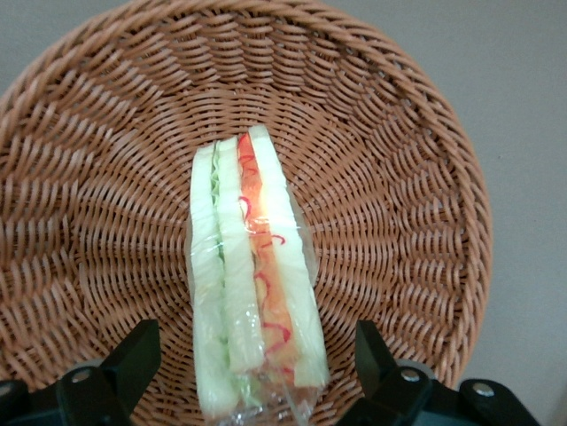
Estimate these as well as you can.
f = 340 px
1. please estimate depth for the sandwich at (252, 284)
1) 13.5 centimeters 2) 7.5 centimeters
1) 13.5 centimeters
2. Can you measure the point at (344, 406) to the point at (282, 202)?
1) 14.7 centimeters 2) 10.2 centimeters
1) 14.7 centimeters
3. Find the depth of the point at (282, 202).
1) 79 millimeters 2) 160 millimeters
2) 160 millimeters
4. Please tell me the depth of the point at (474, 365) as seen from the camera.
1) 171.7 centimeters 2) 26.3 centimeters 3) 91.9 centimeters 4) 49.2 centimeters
2) 26.3 centimeters
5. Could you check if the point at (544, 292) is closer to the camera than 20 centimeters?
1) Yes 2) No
2) No
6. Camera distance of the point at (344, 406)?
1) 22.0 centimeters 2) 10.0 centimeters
1) 22.0 centimeters
